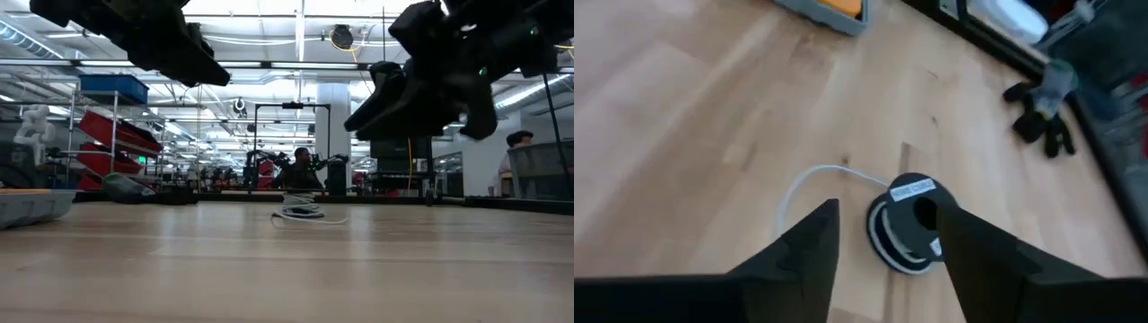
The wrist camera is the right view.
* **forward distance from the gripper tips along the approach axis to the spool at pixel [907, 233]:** 6.3 cm
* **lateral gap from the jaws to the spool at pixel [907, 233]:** right: 1.9 cm
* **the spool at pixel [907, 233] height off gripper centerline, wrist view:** down: 5.1 cm
